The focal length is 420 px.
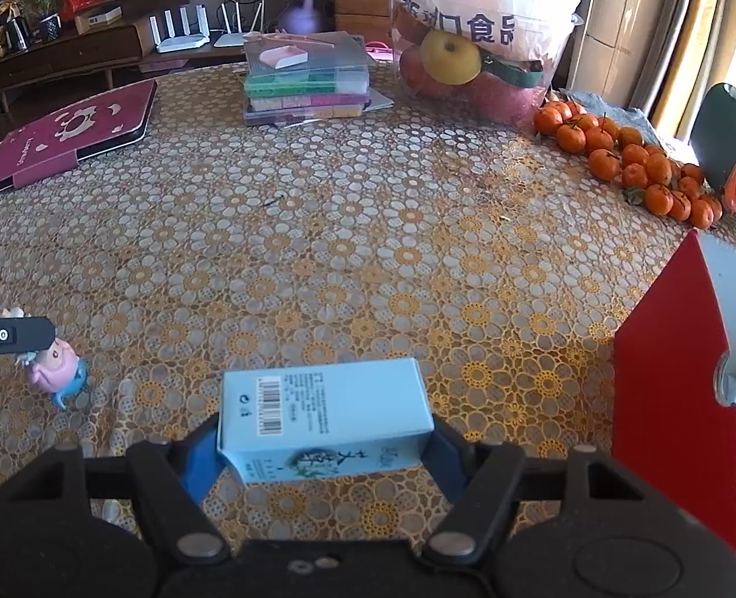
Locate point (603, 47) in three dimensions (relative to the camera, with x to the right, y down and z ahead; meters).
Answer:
(0.874, -0.912, 1.184)

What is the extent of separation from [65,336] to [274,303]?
0.529 ft

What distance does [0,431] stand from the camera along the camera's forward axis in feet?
0.668

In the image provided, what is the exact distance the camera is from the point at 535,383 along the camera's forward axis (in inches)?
10.04

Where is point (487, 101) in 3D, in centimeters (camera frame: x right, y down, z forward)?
(13.5, -21.9, 42.7)

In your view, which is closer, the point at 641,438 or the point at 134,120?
the point at 641,438

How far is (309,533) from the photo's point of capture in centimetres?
19.4

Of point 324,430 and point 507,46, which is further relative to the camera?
point 507,46

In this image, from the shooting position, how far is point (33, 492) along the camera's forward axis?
5.7 centimetres

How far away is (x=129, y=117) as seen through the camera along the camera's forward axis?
0.417 meters

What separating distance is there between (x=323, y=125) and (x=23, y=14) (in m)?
2.290

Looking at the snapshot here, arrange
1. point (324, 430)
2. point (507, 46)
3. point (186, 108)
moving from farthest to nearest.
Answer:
point (186, 108) → point (507, 46) → point (324, 430)

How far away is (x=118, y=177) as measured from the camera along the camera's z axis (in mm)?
375

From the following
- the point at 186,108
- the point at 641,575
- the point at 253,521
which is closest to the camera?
the point at 641,575

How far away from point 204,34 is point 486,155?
5.534 ft

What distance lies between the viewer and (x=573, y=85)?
140.2cm

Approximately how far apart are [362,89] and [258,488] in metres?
0.386

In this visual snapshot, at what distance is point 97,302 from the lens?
27.6 centimetres

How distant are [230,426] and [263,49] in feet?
1.581

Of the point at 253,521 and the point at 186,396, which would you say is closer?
the point at 253,521

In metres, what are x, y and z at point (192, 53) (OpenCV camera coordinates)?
(-0.707, -1.043, 1.477)

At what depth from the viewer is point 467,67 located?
15.67 inches

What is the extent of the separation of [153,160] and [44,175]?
0.490ft
